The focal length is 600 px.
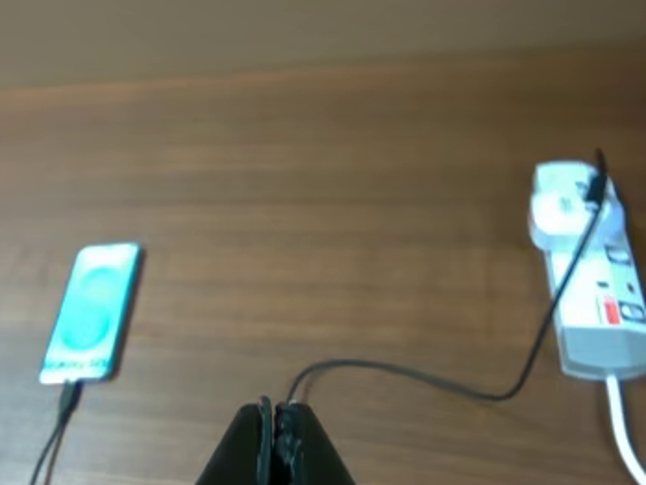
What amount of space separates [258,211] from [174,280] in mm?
111

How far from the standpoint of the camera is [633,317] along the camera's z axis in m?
0.48

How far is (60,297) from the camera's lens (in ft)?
1.93

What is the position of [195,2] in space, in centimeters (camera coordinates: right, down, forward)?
(-15.3, -28.8, 69.6)

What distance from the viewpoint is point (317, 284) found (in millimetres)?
561

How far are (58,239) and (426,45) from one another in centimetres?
48.7

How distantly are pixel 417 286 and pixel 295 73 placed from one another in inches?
13.68

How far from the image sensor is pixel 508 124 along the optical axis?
0.65 meters

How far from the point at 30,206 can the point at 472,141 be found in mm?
501

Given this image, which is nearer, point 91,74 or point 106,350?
point 106,350

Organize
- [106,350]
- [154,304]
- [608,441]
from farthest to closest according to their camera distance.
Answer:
[154,304]
[106,350]
[608,441]

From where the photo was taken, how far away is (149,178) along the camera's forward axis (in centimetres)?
67.2

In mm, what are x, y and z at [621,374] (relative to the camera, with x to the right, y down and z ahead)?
(221, 98, 469)

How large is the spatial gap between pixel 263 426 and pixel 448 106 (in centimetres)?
63.7

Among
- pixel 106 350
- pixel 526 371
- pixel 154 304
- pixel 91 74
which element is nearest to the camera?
pixel 526 371

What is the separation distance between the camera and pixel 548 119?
2.129ft

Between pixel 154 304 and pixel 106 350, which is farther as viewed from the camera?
pixel 154 304

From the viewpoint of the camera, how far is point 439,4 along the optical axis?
2.255 feet

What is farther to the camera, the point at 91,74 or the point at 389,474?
the point at 91,74

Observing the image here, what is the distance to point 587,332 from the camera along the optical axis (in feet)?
1.57

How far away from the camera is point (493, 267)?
549 millimetres

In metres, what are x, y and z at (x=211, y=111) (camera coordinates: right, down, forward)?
(-0.138, -0.162, 0.728)

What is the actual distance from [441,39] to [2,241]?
560 millimetres
